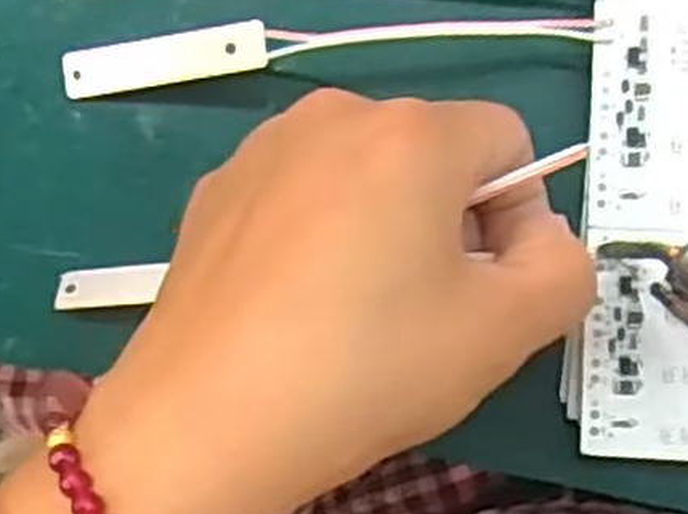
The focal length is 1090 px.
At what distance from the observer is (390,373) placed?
0.712ft

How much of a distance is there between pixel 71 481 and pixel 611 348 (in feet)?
0.456

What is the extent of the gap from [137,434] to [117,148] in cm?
10.7

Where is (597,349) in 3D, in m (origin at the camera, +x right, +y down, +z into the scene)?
(0.064, 0.023, 0.279)

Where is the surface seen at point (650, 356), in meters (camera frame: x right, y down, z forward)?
(0.077, 0.025, 0.278)

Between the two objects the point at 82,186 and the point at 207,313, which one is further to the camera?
the point at 82,186

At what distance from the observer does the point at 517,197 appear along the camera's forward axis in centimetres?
26.7

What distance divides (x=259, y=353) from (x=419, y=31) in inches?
4.24

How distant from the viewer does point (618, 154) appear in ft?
0.905

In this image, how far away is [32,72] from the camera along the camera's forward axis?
29.7cm

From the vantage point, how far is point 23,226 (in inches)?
11.74

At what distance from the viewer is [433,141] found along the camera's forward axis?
0.231 metres

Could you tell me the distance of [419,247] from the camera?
0.723ft

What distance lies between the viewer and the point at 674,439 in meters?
0.279

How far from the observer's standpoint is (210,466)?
0.209 meters

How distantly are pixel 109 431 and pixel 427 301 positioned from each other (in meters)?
0.068

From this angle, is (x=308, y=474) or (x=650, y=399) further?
(x=650, y=399)

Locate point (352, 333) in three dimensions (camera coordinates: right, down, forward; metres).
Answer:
(0.002, 0.015, 0.215)

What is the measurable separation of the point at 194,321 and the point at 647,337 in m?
0.121

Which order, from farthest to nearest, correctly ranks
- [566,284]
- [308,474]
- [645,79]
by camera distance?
[645,79] > [566,284] > [308,474]

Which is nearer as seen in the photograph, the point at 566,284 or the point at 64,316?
the point at 566,284

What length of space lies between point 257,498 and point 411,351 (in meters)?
0.042

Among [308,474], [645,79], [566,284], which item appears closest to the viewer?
[308,474]
